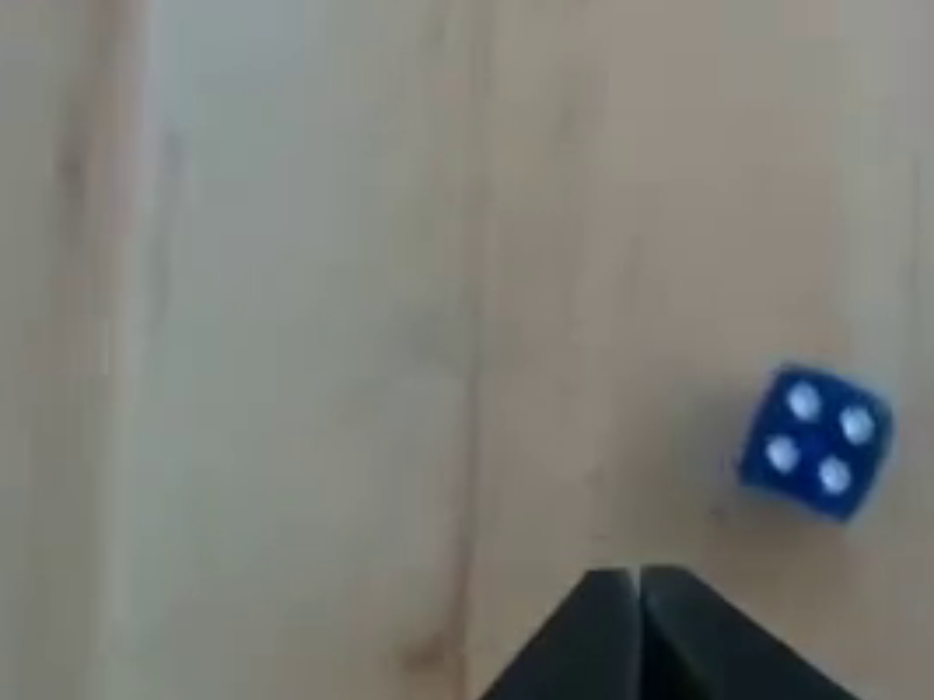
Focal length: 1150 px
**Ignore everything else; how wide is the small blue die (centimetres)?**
1.5 centimetres

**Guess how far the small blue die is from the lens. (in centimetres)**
12.3 centimetres

